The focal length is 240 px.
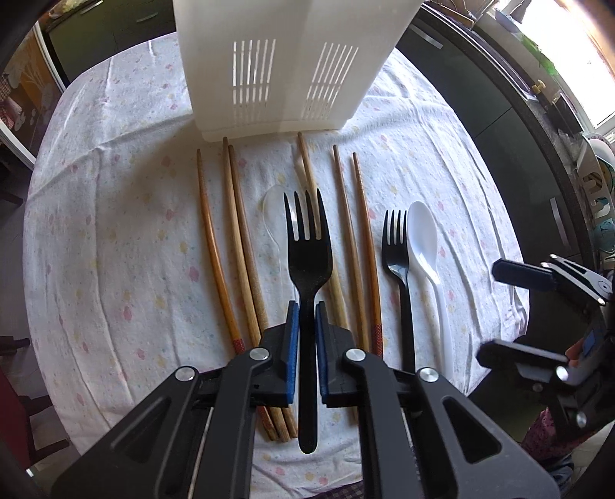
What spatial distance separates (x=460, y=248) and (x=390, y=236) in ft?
0.30

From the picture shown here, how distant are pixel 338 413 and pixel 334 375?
11.1 cm

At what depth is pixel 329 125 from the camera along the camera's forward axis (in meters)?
0.19

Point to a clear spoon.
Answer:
(274, 207)

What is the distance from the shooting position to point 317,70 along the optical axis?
0.12m

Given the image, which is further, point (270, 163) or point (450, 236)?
point (450, 236)

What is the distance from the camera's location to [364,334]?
6.36 inches

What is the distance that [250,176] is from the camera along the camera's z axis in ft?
0.56

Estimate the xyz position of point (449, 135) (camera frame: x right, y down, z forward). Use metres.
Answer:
(0.195, -0.158, 0.250)

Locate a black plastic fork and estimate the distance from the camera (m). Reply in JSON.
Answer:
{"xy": [308, 250], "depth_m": 0.137}

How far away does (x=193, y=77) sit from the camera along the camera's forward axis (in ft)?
0.34

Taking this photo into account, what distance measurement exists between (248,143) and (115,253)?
13.9cm

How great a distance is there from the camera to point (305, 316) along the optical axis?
0.386 ft

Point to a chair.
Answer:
(15, 403)

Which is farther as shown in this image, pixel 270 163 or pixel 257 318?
pixel 270 163

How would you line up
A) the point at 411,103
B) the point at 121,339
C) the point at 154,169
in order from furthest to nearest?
the point at 411,103 → the point at 154,169 → the point at 121,339

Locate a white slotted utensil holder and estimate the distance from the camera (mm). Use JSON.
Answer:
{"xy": [277, 69], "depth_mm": 116}

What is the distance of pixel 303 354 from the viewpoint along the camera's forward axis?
105 millimetres

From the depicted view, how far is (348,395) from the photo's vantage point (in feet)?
0.21

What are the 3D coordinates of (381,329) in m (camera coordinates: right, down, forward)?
(0.057, 0.058, 0.164)

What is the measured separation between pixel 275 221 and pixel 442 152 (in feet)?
0.72
